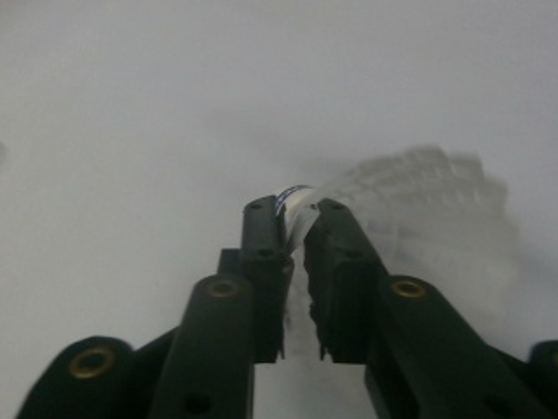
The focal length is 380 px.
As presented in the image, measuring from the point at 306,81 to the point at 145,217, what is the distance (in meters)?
0.104

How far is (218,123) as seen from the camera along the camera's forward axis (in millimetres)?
187

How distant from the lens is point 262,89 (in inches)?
7.62

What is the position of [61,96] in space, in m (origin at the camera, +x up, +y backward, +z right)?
(0.064, -0.206, -0.123)

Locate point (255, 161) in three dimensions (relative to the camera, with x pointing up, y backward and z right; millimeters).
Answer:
(22, -176, -11)

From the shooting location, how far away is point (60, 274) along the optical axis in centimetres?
16.1

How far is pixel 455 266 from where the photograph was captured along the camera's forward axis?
138 mm

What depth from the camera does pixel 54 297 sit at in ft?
0.514

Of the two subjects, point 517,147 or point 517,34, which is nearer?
point 517,147

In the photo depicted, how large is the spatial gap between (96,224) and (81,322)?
1.73 inches

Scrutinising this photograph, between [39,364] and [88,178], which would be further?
[88,178]

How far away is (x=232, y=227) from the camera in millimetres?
163

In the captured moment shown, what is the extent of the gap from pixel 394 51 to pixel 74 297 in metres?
0.192

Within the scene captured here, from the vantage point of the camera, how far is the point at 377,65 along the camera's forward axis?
0.193 meters

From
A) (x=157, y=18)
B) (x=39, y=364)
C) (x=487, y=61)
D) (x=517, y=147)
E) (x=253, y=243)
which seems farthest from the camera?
(x=157, y=18)

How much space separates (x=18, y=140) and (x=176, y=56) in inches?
3.85

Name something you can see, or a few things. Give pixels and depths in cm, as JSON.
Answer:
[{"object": "shuttlecock", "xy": [410, 205], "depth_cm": 15.5}]

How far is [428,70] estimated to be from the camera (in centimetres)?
18.9
